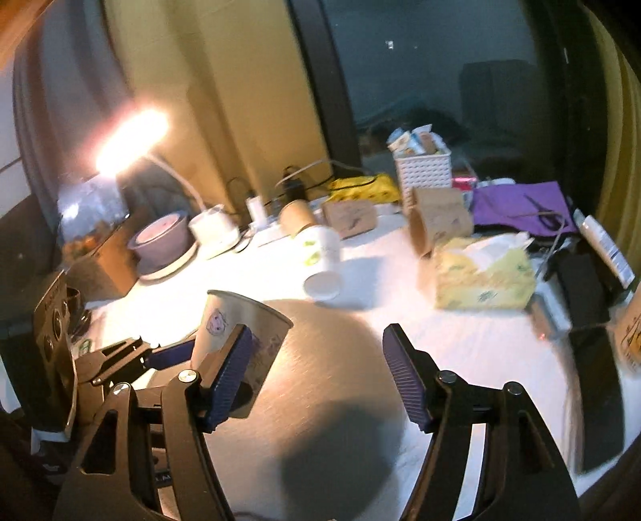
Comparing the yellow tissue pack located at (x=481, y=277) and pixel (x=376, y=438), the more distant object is the yellow tissue pack located at (x=481, y=277).
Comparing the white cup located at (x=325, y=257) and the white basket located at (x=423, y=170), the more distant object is the white basket.
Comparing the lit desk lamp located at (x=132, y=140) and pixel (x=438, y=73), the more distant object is pixel (x=438, y=73).
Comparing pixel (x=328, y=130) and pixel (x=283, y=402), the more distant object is pixel (x=328, y=130).
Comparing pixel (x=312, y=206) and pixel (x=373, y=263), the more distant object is pixel (x=312, y=206).
